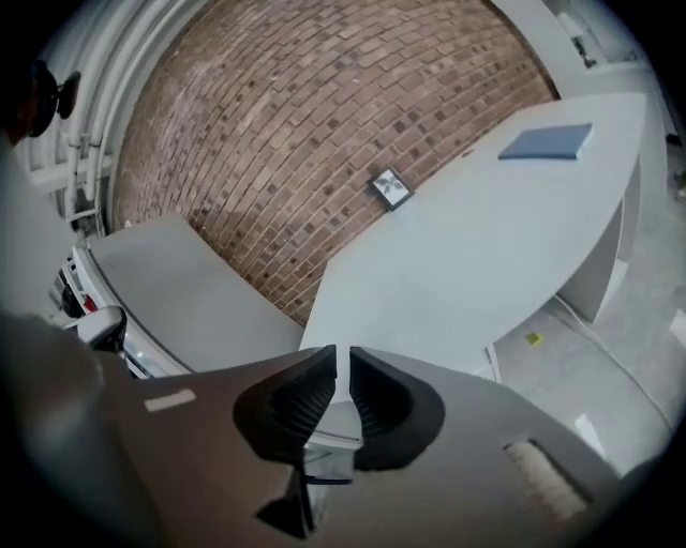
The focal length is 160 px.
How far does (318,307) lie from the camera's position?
0.444 metres

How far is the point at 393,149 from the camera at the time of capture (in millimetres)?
520

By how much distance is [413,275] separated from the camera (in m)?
0.258

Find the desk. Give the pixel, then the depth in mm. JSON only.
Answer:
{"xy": [482, 237], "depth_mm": 190}

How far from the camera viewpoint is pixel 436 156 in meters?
0.514

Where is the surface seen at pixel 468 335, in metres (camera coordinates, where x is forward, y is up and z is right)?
(0.130, -0.067, 0.127)

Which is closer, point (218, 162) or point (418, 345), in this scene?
point (418, 345)

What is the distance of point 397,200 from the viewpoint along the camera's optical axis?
559 mm

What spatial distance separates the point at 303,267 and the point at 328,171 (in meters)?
0.443

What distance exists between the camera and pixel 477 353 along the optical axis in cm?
11.2

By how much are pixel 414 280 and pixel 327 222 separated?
0.506m

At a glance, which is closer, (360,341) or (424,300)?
(424,300)

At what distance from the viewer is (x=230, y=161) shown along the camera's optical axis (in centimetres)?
55.2

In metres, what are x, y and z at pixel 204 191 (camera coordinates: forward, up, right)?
(0.611, 0.380, -0.678)

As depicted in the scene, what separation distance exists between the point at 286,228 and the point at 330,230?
198mm

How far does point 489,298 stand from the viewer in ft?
0.446

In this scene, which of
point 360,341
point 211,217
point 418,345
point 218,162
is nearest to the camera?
point 418,345

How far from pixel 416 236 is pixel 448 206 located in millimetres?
106
